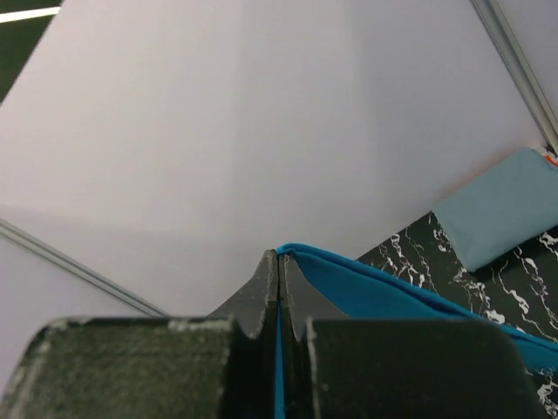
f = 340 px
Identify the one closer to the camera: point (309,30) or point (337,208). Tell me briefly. Of point (337,208) and point (309,30), the one nearer the lens is point (309,30).
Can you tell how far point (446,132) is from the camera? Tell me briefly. Point (446,132) lies at roughly 80 centimeters from the camera.
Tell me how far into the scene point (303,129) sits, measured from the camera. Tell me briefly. Point (303,129) lies at roughly 79 centimeters from the camera.
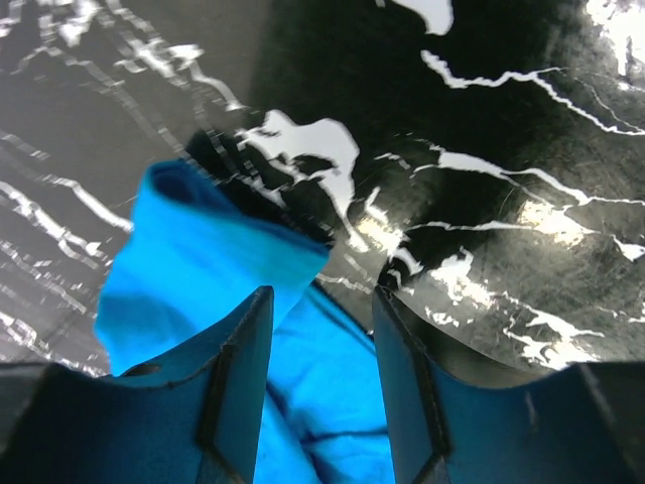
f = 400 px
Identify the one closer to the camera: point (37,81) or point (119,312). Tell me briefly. Of point (119,312) and point (37,81), the one nearer the lens is point (37,81).
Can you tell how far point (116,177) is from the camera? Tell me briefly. Point (116,177) lies at roughly 16 centimeters from the camera.
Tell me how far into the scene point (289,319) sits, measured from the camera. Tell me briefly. Point (289,319) lies at roughly 18 centimeters from the camera.
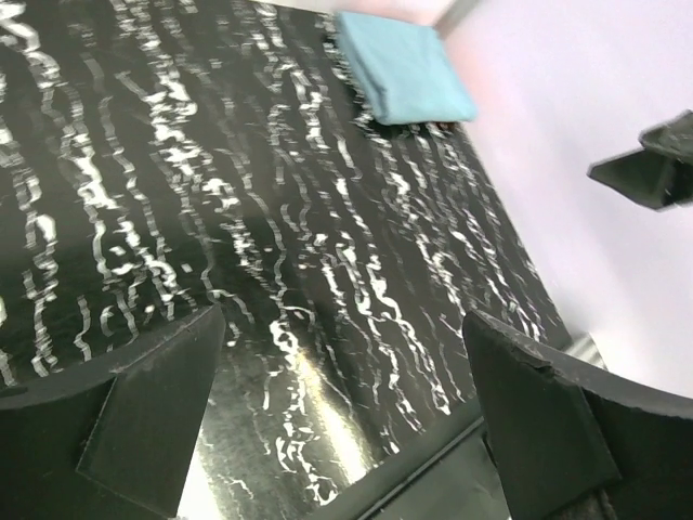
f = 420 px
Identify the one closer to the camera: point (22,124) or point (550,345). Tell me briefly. Of point (550,345) and point (22,124), the one nearer the lens is point (22,124).
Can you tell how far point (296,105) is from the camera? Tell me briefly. Point (296,105) lies at roughly 64 centimeters from the camera.
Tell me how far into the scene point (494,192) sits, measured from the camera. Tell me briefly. Point (494,192) lies at roughly 85 centimeters from the camera.
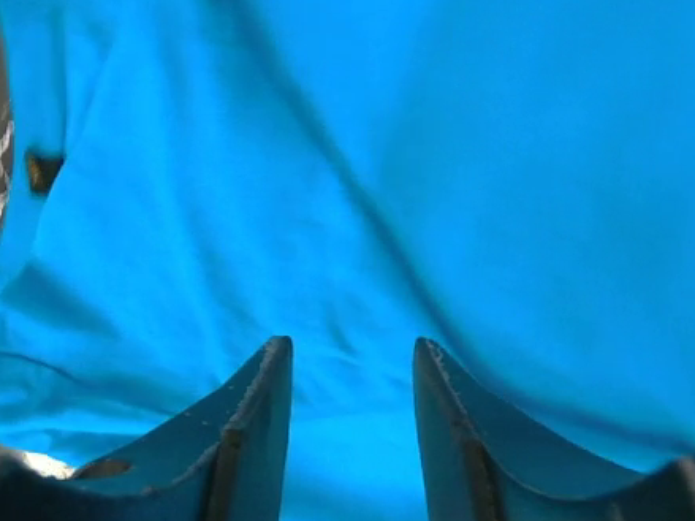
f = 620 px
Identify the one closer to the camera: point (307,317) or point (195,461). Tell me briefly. Of point (195,461) and point (307,317), the one nearer the lens is point (195,461).
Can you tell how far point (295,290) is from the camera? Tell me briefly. Point (295,290) lies at roughly 23 centimeters from the camera.
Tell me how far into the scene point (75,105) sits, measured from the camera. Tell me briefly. Point (75,105) lies at roughly 24 centimeters from the camera.
